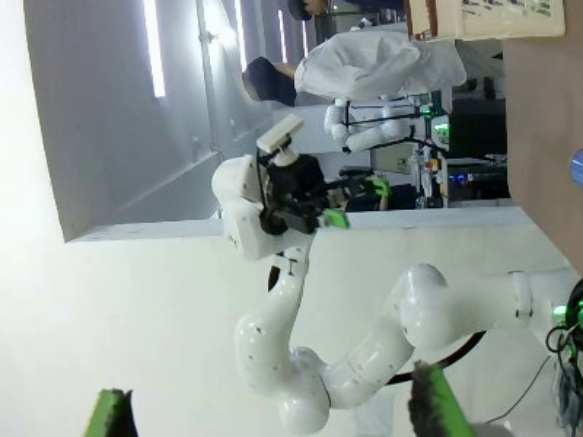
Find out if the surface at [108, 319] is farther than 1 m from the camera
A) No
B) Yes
B
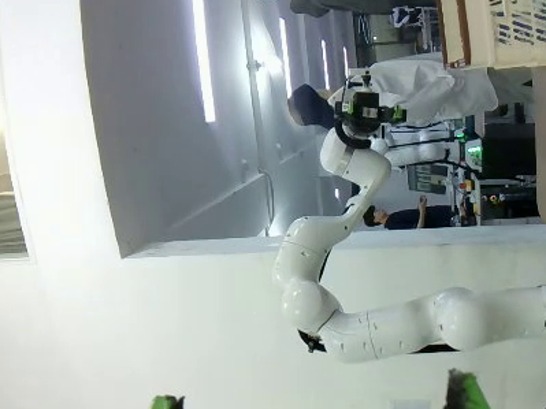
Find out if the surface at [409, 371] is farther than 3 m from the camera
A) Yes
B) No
B
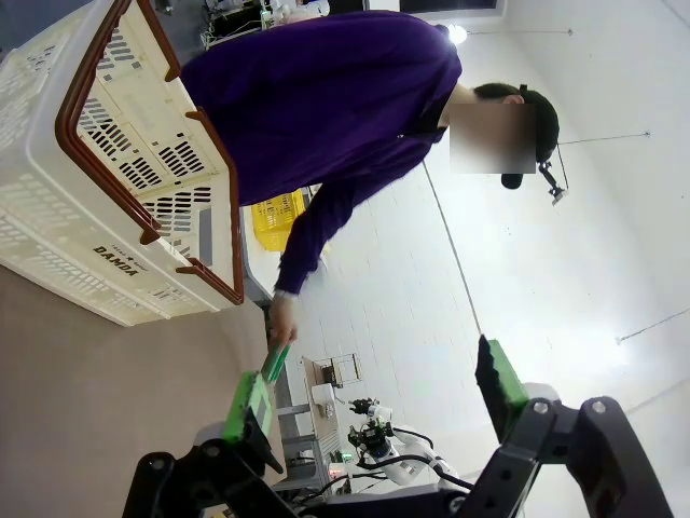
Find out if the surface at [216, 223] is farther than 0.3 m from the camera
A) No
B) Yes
B
